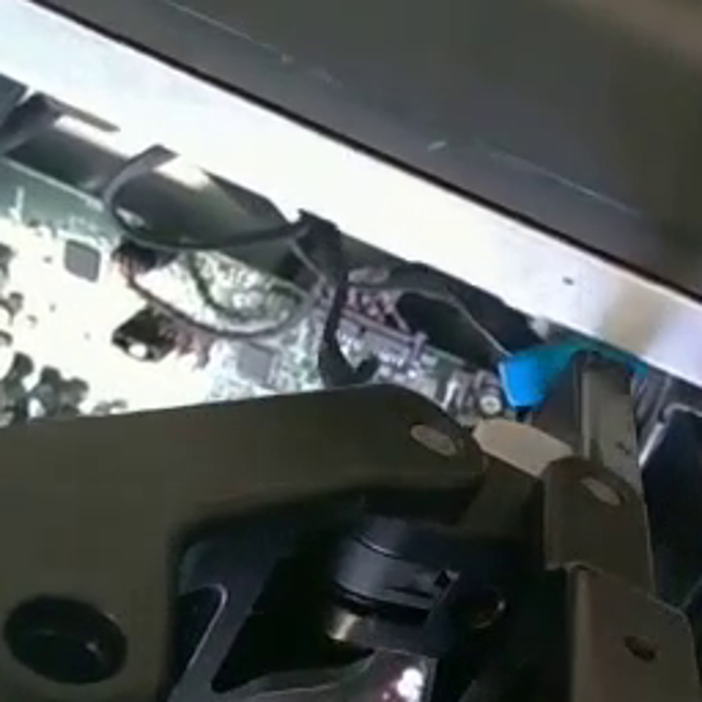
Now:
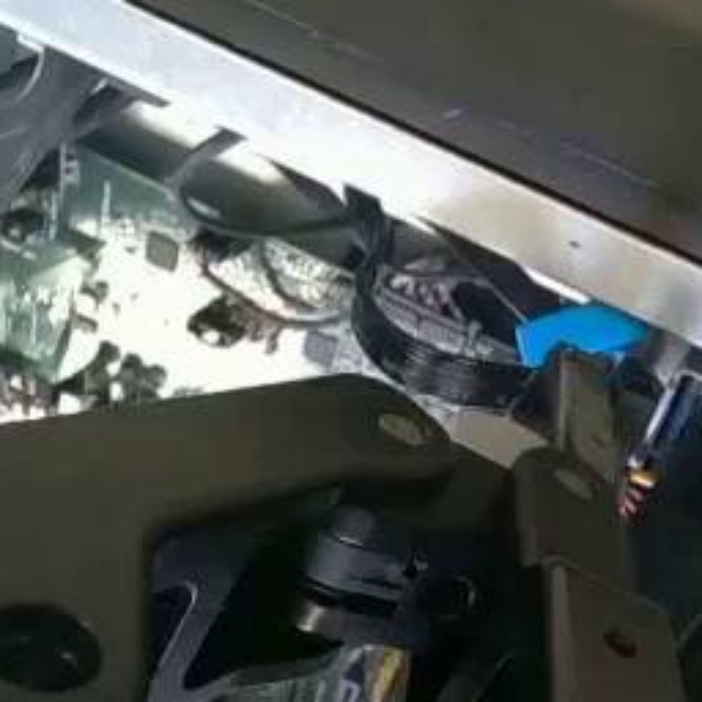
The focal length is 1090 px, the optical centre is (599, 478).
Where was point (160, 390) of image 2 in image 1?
[81, 406]
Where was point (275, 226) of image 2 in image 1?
[206, 235]
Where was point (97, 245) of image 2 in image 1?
[9, 254]
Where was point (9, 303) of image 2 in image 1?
out of view
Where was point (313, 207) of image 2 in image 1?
[245, 214]
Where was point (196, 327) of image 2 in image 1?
[121, 340]
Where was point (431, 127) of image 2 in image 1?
[416, 159]
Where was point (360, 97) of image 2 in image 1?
[335, 126]
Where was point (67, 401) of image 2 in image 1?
out of view
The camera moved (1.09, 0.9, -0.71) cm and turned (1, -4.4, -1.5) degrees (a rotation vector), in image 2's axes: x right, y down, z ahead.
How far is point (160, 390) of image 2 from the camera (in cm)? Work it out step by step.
Same point in image 1: (81, 406)
Lens distortion: small
Corrected for the turn = (81, 406) rotated by (-1, 4.4, 1.5) degrees = (182, 415)
Disparity in y = 415 - 390 = 25 px
Pixels from centre = 415 - 478 = -63 px
Depth = (focal length * move down - pixels from centre * move ahead) / disparity = (1090 * 0.9 - (-63) * (-0.71)) / 25 = (981 - 44.73) / 25 = 936.27 / 25 = 37.5 cm
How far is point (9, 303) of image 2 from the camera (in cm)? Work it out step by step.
Same point in image 1: out of view, so can't triangulate
Estimated depth: about 37.8 cm
